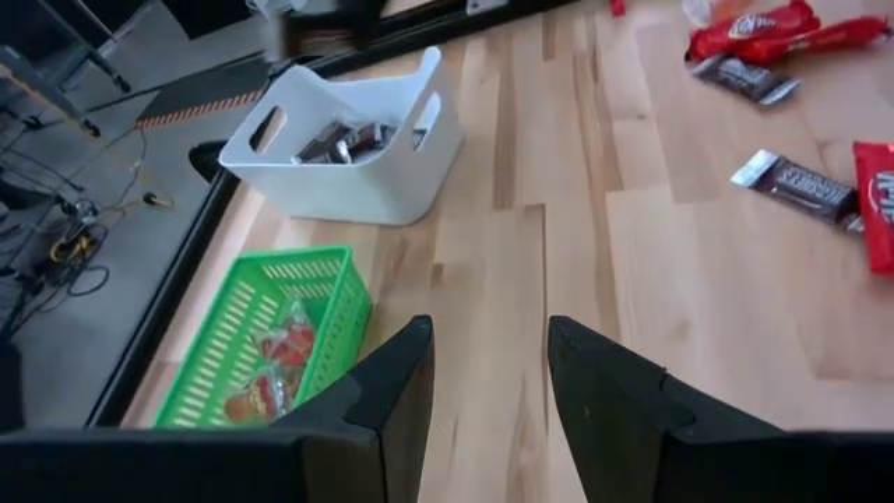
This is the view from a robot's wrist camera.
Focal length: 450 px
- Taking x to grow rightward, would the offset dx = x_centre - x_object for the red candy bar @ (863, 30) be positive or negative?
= negative
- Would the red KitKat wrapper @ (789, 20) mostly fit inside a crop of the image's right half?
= yes
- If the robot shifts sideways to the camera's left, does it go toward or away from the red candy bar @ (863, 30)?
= away from
